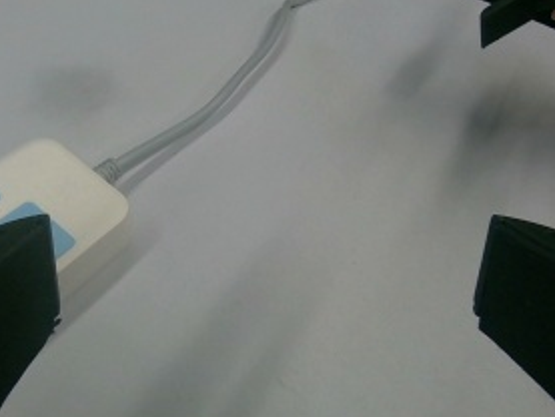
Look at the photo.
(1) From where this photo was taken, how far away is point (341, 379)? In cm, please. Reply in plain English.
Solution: Approximately 21.3 cm.
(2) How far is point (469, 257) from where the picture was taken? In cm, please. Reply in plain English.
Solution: 27.6 cm, roughly.
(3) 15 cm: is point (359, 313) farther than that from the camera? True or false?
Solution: True
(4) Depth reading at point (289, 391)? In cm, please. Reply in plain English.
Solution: Looks like 20.3 cm.
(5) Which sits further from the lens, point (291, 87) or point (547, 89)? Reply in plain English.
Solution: Point (547, 89), I'd say.
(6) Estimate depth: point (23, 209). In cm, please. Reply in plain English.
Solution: Roughly 19.1 cm.
